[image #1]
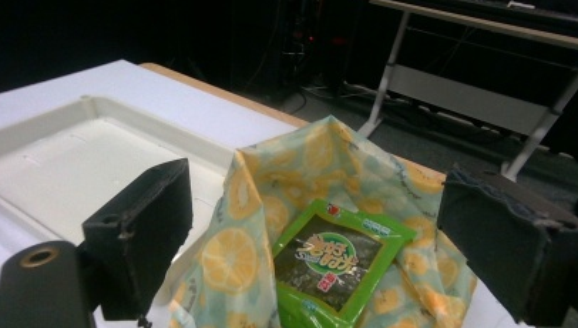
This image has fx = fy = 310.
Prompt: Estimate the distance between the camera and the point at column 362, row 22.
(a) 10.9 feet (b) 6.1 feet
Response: (b)

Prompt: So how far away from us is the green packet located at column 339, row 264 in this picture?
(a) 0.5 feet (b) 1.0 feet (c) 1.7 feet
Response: (b)

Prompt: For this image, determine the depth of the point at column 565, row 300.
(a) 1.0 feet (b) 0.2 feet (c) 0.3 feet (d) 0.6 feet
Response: (b)

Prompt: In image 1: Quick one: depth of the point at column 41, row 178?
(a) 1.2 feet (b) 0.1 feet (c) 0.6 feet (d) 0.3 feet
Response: (a)

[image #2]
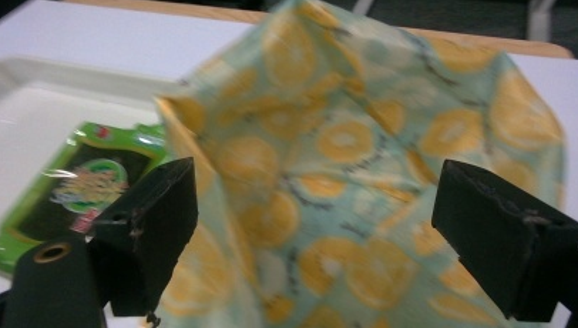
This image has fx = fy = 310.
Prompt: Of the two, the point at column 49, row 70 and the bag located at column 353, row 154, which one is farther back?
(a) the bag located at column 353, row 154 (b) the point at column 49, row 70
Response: (b)

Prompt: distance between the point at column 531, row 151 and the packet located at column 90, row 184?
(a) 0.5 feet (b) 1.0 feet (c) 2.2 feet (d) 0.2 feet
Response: (b)

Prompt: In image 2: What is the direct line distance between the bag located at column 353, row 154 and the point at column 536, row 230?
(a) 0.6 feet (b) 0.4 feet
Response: (a)

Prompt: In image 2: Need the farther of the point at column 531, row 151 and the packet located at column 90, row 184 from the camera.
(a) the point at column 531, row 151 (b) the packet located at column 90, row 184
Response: (b)

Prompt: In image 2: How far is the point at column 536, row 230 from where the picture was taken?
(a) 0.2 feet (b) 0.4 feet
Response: (a)

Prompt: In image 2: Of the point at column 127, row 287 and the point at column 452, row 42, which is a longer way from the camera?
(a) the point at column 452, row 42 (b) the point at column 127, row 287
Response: (a)

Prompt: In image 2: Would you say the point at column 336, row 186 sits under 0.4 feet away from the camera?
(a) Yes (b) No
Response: (b)

